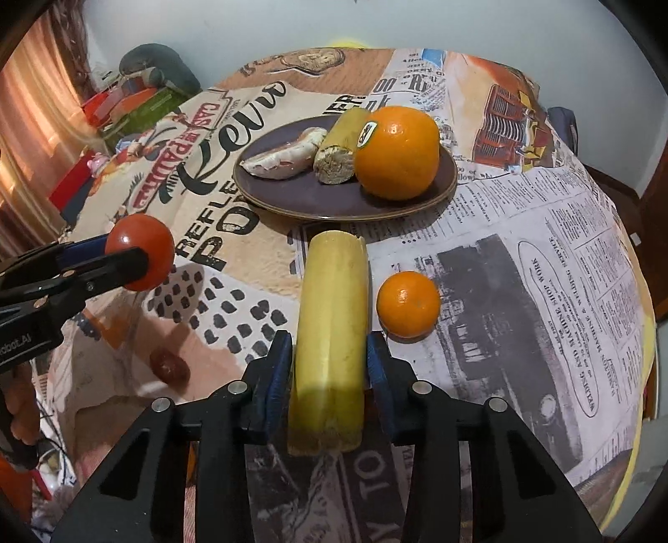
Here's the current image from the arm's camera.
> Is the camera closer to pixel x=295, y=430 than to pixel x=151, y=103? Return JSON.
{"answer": true}
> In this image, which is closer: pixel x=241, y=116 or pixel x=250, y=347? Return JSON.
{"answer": "pixel x=250, y=347"}
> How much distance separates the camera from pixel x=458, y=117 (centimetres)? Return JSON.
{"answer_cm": 23.7}
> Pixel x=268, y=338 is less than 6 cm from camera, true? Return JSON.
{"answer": false}
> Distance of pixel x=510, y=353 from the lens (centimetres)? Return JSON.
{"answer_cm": 11.3}
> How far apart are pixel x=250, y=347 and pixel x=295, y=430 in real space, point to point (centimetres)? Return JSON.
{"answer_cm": 6.0}
